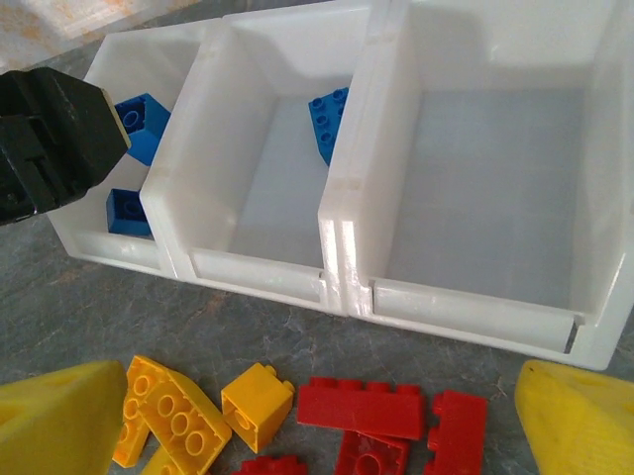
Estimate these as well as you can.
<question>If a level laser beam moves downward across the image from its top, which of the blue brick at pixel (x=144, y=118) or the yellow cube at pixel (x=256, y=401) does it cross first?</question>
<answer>the blue brick</answer>
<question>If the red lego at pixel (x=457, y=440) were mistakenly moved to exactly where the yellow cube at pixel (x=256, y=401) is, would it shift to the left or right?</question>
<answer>left</answer>
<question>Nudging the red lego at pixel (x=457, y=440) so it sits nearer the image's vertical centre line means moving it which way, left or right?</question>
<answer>left</answer>
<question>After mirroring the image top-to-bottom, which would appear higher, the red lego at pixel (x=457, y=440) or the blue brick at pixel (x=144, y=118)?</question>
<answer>the red lego</answer>
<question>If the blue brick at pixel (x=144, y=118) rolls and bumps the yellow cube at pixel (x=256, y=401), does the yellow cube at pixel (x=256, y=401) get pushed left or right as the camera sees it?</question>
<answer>right</answer>
